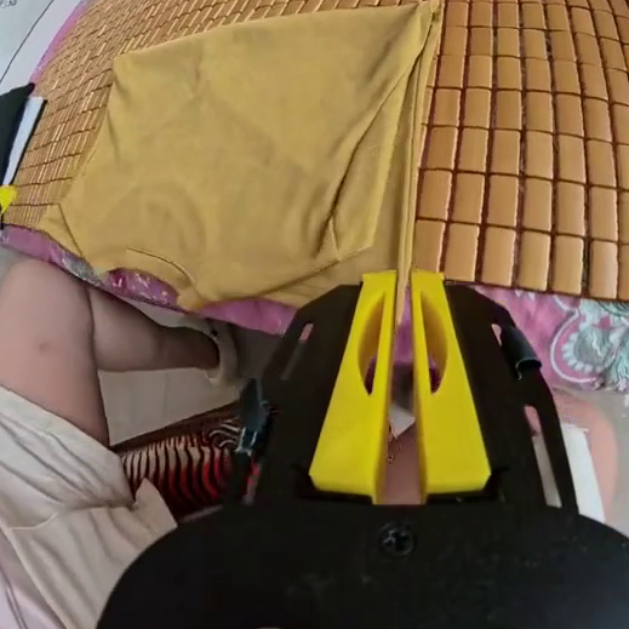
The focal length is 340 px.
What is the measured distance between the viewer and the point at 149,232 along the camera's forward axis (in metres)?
0.37

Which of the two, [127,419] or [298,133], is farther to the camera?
[127,419]

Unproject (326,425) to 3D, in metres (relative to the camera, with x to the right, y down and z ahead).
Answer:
(0.002, 0.024, 0.073)

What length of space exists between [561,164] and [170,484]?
1.605ft

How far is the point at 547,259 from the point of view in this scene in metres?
0.20

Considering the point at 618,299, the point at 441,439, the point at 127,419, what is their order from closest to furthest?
the point at 441,439 < the point at 618,299 < the point at 127,419

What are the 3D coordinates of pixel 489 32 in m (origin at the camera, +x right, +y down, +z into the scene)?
(0.154, -0.272, 0.223)

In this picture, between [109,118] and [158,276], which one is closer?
[158,276]

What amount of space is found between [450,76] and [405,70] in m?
0.04

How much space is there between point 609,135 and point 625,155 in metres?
0.02

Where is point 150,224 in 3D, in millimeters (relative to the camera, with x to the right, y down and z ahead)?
(-192, -96, 368)

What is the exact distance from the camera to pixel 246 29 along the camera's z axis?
0.34m

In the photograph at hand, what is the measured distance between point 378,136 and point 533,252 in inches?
6.27

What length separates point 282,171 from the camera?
29.5 cm

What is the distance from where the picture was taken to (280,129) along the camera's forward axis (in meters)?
0.30

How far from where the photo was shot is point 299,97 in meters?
0.30

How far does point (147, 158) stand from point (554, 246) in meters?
0.46

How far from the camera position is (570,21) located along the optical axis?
186 millimetres

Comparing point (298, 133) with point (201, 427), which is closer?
point (298, 133)

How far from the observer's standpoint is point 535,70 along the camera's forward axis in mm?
203

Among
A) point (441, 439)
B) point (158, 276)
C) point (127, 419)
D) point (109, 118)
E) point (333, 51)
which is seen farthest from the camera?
point (127, 419)

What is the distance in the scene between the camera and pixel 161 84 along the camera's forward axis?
402 mm

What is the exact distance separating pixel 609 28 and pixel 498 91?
0.529 ft
